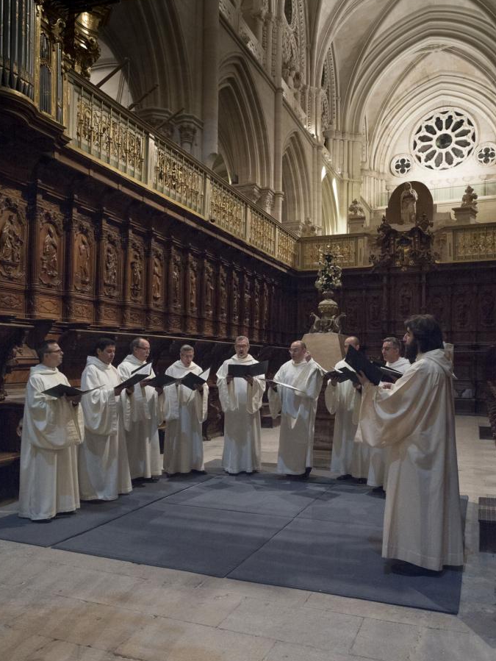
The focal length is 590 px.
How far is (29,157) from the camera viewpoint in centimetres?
703

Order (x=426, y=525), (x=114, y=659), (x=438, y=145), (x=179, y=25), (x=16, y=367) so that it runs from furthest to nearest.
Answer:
(x=438, y=145)
(x=179, y=25)
(x=16, y=367)
(x=426, y=525)
(x=114, y=659)

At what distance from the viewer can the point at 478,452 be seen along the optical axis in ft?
31.2

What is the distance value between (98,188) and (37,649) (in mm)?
6688

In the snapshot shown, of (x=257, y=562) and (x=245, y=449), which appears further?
(x=245, y=449)

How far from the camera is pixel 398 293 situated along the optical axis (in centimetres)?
1696

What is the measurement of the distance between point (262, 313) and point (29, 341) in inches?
361

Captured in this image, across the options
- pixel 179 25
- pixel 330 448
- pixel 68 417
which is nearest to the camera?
pixel 68 417

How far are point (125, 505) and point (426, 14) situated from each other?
30666mm

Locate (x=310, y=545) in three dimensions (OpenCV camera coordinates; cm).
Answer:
(50, 173, 472)

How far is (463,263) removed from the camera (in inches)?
639

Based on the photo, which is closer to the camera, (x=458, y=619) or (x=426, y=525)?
(x=458, y=619)

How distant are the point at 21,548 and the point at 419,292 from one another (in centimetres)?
1417

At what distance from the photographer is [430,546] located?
160 inches

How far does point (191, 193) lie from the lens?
11426mm

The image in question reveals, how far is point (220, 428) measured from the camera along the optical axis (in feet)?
38.1

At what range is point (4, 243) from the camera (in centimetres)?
691

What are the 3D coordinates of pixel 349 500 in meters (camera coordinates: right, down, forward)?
(1.09, 1.83, 6.31)

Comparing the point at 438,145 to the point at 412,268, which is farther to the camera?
the point at 438,145

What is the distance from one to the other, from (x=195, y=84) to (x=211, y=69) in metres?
0.63

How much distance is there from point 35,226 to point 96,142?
2061mm

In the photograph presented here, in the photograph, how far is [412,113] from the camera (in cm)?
3507

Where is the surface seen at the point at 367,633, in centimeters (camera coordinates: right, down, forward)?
(65, 165, 319)
